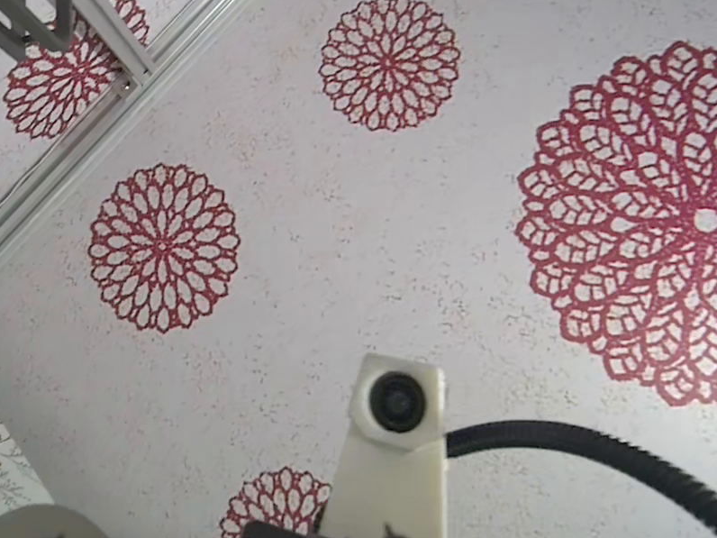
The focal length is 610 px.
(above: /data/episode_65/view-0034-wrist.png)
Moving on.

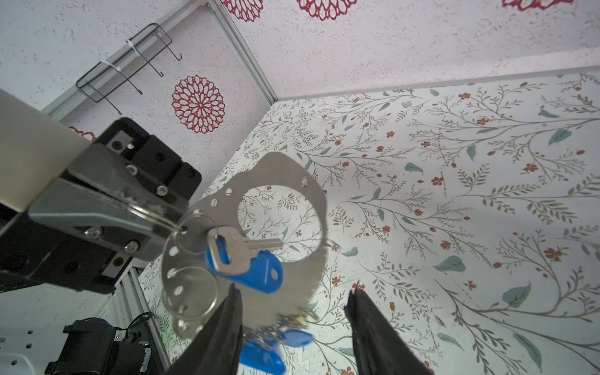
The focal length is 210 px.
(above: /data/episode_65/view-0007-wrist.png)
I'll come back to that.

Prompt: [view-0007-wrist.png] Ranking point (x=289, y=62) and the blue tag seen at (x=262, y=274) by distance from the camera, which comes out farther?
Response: Point (x=289, y=62) is more distant.

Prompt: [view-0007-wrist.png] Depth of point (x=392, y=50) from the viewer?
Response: I'd say 19.6 inches.

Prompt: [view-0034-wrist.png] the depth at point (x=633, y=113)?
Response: Looks like 30.3 inches.

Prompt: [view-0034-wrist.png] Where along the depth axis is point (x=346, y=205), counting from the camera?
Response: 30.1 inches or so.

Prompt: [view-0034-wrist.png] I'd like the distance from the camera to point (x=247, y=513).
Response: Roughly 28.9 inches.

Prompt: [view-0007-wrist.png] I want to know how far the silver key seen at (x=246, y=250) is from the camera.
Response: Somewhere near 4.5 inches.

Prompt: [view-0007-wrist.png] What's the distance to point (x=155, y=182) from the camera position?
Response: I'd say 6.2 inches.

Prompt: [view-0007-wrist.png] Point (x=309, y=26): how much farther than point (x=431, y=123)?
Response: Looks like 6.3 inches.

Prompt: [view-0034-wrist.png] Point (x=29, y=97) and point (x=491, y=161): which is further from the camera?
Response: Point (x=491, y=161), by depth.

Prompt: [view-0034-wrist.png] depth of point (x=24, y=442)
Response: Estimated at 29.0 inches.

